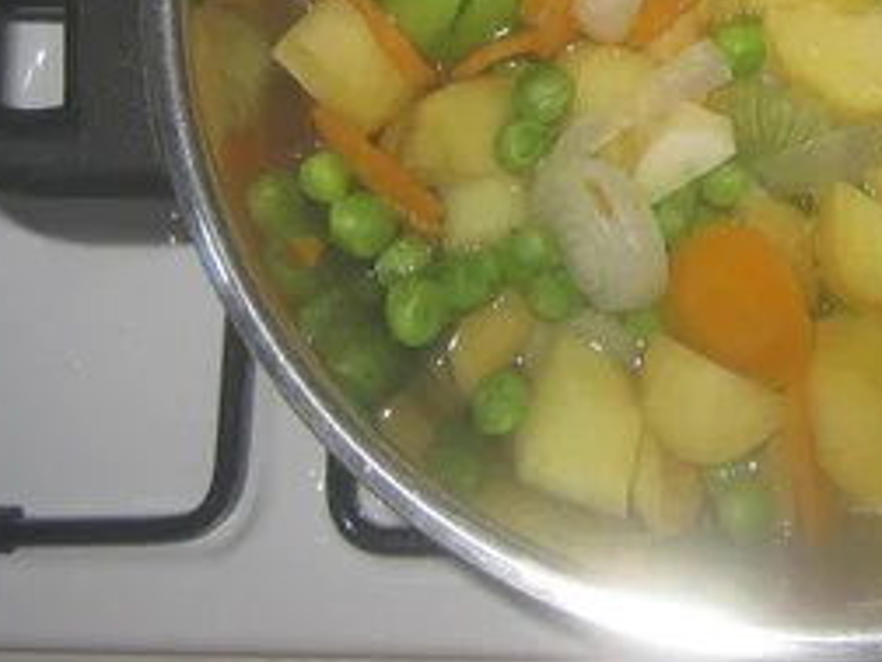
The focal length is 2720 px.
- how wide would u say the orange carrot round seen at (740, 302) is
No need to be exact. Say it as you would aloud.
- three centimetres
- Tell me the distance from the viewpoint to the orange carrot round seen at (740, 302). No need to be exact. Say it as you would aloud.
- fifty-three centimetres
